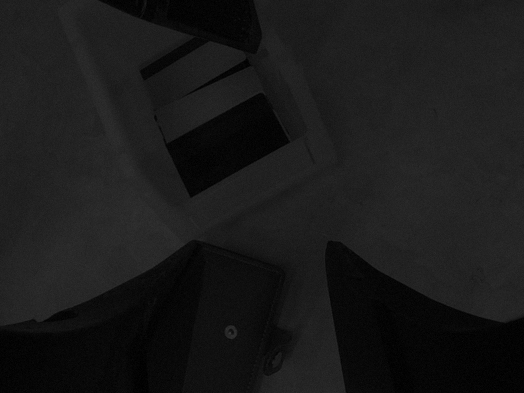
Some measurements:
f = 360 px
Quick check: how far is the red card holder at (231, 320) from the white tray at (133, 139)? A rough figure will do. 14 cm.
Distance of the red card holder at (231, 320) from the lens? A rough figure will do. 25 cm.
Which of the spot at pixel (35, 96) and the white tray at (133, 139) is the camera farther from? The spot at pixel (35, 96).
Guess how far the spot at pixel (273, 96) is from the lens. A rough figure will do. 26 cm.
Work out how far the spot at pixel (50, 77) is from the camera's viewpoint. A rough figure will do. 36 cm.
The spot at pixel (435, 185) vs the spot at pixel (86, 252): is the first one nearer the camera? Yes.
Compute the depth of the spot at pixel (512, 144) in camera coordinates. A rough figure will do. 23 cm.
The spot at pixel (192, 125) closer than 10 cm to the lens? No.
